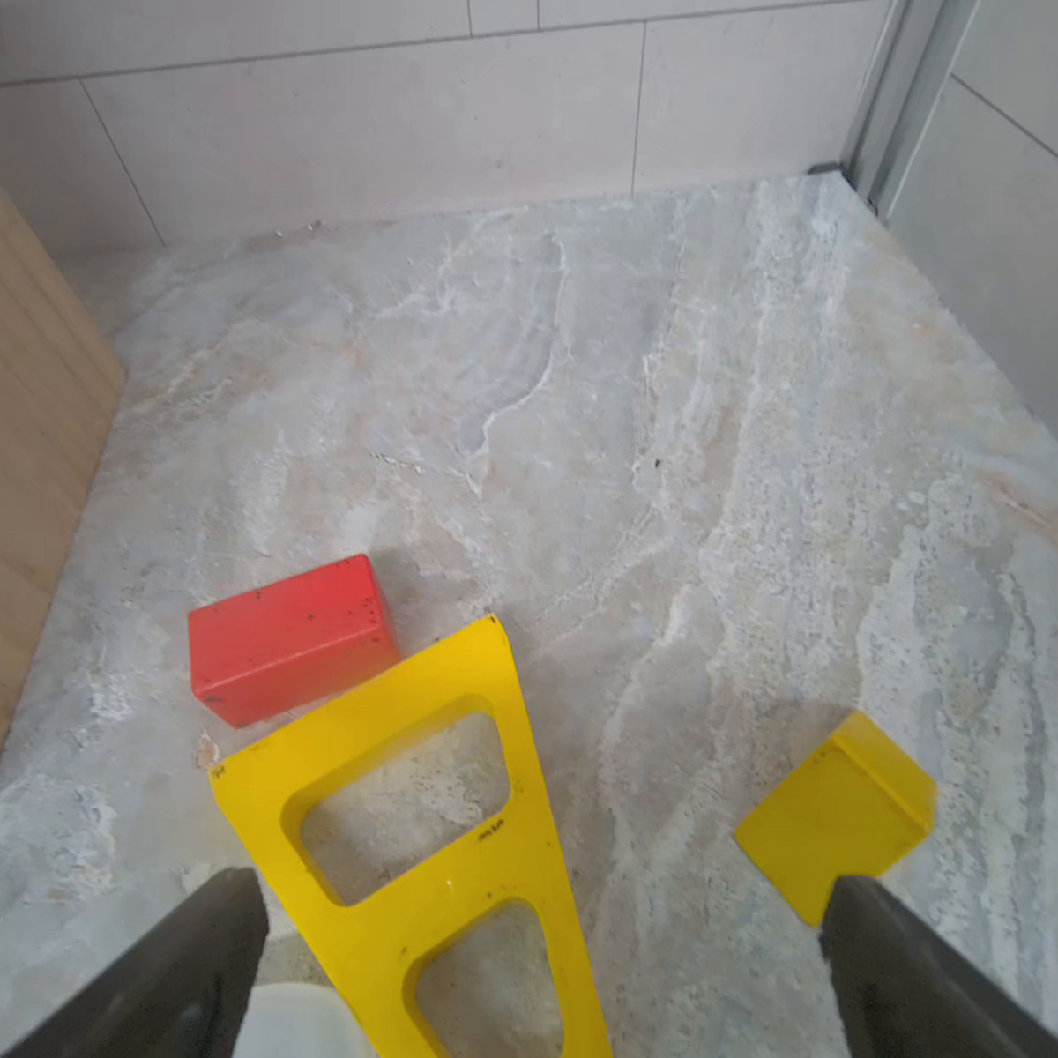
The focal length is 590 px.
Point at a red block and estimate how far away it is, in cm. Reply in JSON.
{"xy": [286, 637], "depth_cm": 18.2}
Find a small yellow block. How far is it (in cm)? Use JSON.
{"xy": [838, 815], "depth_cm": 15.8}
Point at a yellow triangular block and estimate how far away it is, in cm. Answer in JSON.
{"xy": [416, 806], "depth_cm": 18.4}
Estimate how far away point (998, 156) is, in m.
0.31
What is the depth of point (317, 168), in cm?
35.8
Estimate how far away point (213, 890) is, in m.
0.08
